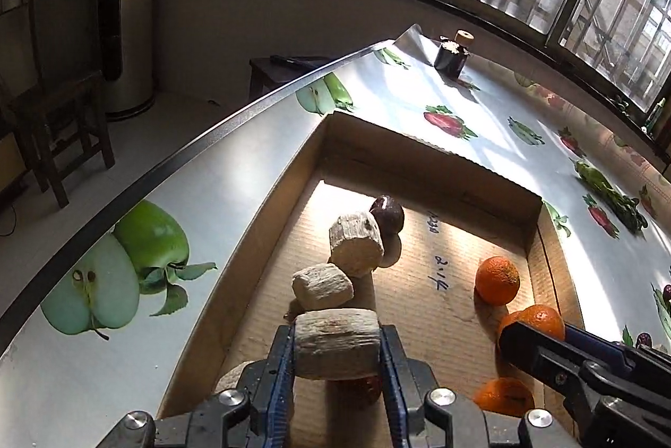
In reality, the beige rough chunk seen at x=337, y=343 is 2.9 cm wide.
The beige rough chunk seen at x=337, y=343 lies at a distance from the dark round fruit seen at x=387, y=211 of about 11.6 cm.
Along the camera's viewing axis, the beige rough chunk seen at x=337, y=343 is 10.7 cm out.
